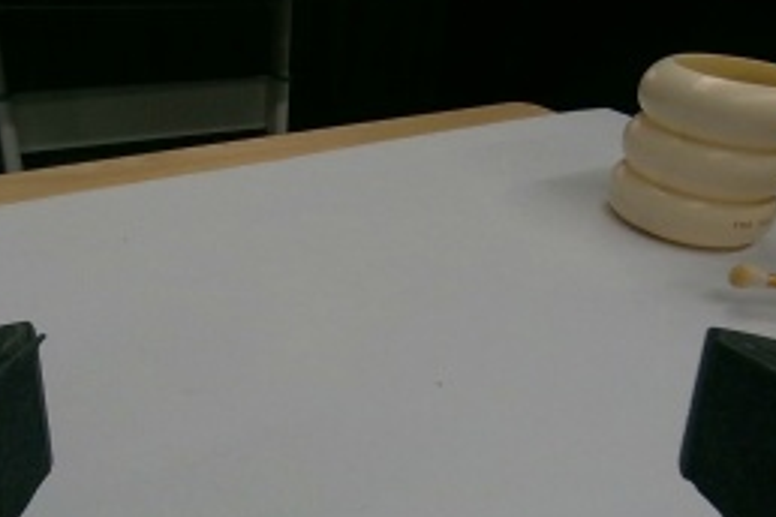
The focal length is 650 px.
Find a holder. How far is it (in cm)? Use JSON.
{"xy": [714, 148], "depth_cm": 37.7}
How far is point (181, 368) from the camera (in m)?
0.285
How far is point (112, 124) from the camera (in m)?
1.688
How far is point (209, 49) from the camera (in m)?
1.705
